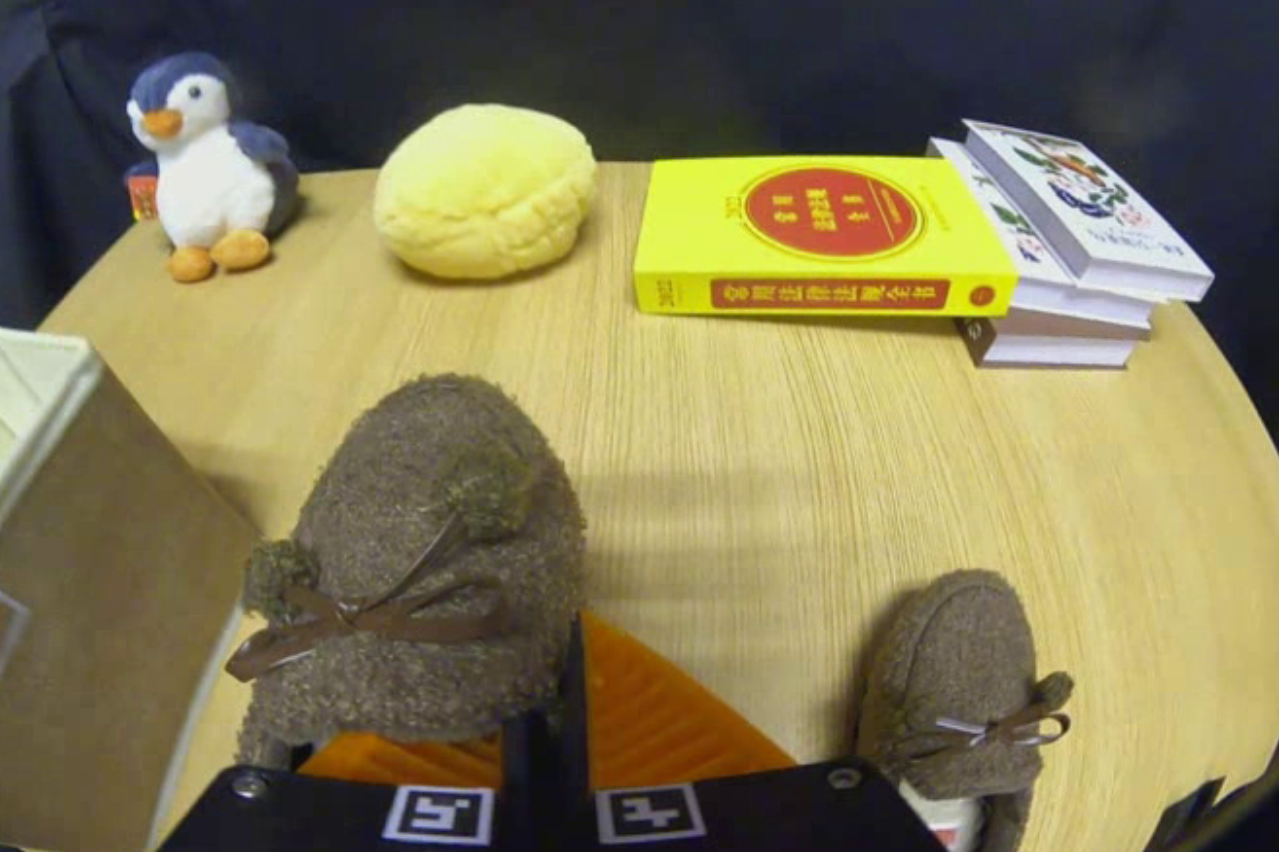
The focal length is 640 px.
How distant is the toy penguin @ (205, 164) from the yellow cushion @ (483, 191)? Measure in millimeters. 269 mm
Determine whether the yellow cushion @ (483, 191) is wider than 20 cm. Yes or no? No
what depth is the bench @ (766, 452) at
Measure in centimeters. 34 cm
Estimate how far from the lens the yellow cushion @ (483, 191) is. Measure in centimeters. 42 cm
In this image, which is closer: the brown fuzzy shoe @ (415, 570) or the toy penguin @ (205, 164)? The brown fuzzy shoe
